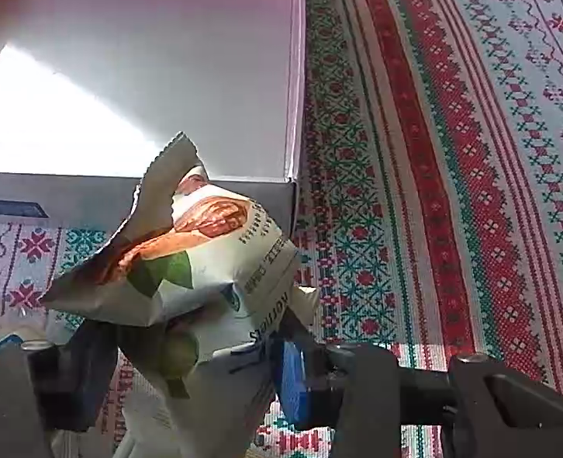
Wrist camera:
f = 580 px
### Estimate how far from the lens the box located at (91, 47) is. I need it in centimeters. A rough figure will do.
31 centimeters

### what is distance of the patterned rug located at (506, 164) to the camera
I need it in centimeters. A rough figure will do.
27 centimeters

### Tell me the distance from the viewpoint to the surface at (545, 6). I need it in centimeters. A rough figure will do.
33 centimeters

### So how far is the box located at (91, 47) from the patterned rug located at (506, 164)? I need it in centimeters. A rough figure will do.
24 centimeters

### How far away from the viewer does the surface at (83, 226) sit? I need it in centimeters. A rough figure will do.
25 centimeters

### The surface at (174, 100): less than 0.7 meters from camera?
yes

